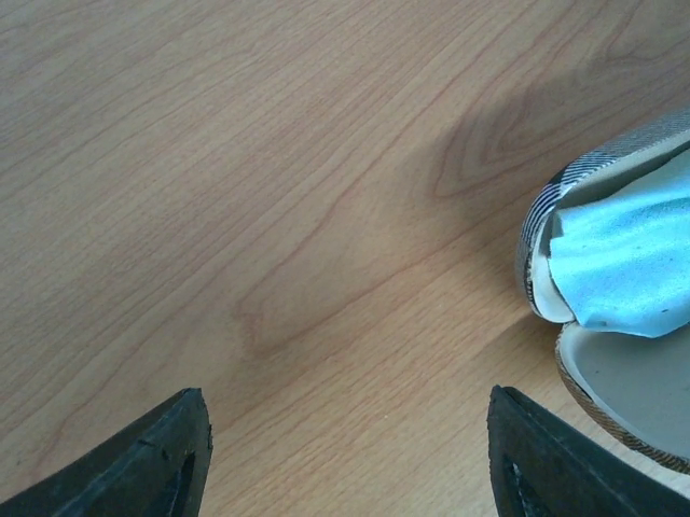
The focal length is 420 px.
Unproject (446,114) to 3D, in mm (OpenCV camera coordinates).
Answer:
(44, -60, 175)

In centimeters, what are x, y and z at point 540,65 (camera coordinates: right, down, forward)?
(8.6, -8.4, 18.0)

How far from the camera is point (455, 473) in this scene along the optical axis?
0.146 meters

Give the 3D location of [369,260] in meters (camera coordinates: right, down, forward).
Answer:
(0.011, 0.000, 0.162)

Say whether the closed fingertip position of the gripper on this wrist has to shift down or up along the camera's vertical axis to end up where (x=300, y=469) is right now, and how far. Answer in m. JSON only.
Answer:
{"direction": "down", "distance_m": 0.038}

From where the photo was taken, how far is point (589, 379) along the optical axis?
132 millimetres

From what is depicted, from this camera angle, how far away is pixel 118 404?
151mm

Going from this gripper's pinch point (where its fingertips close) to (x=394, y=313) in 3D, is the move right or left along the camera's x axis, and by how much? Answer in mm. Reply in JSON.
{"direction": "right", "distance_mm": 18}

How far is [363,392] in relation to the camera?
0.497ft

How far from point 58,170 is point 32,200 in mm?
16

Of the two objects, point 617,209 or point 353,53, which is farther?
point 353,53

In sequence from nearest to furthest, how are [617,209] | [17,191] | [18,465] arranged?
[617,209] → [18,465] → [17,191]

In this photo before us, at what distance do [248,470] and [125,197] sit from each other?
114 millimetres

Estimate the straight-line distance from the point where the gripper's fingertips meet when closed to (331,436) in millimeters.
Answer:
60

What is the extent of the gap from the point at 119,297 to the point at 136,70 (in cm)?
9.8

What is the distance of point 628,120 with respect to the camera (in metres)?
0.174

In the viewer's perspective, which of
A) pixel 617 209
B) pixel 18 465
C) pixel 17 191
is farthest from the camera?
pixel 17 191

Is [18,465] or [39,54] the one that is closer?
[18,465]

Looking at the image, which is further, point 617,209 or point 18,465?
point 18,465

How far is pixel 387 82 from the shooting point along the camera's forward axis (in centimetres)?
17.8

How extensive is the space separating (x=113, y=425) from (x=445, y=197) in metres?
0.150

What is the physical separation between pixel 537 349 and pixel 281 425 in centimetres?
9.7

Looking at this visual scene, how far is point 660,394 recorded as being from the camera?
13.2 centimetres

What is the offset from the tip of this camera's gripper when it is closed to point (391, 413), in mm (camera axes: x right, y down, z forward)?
(17, 20, 55)

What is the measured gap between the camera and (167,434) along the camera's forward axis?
0.248 feet

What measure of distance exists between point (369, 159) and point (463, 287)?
0.062 meters

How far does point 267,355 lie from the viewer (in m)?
0.154
